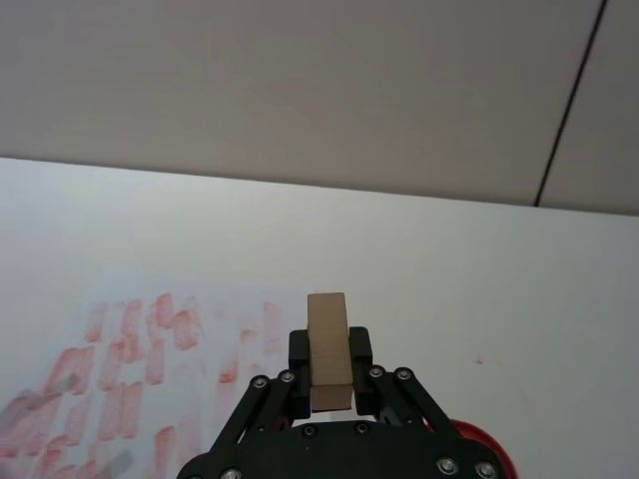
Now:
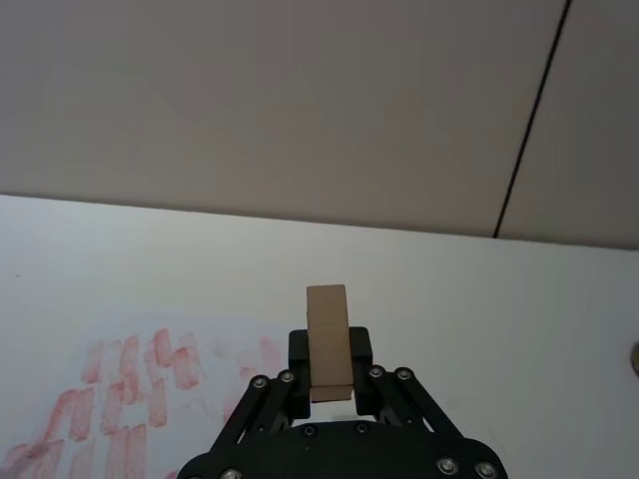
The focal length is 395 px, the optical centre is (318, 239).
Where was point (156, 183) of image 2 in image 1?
[169, 154]
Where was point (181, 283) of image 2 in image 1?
[188, 250]
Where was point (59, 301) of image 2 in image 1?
[69, 265]
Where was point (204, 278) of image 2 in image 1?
[211, 245]
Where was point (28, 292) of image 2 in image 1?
[40, 257]
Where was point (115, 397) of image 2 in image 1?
[114, 355]
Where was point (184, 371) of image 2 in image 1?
[184, 333]
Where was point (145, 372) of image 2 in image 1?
[146, 333]
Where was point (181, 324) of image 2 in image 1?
[185, 288]
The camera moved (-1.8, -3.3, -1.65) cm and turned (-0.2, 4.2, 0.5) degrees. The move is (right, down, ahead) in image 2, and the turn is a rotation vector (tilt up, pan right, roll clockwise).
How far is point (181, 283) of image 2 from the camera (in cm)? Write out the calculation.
Same point in image 1: (188, 250)
Lens distortion: small
Without the rotation = (188, 250) rotated by (0.2, -4.2, -0.5) degrees = (155, 250)
Disparity in y = 250 - 283 = -33 px
Pixels from centre = 250 - 239 = 11 px
Depth = (focal length · move down - pixels from centre · move ahead) / disparity = (395 · (-3.3) - 11 · (-1.65)) / (-33) = (-1303.5 - (-18.15)) / (-33) = -1285.35 / (-33) = 38.9 cm
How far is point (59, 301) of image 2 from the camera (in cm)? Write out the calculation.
Same point in image 1: (69, 265)
Lens distortion: small
Without the rotation = (69, 265) rotated by (0.2, -4.2, -0.5) degrees = (27, 267)
Disparity in y = 267 - 301 = -34 px
Pixels from centre = 267 - 239 = 28 px
Depth = (focal length · move down - pixels from centre · move ahead) / disparity = (395 · (-3.3) - 28 · (-1.65)) / (-34) = (-1303.5 - (-46.2)) / (-34) = -1257.3 / (-34) = 37.0 cm
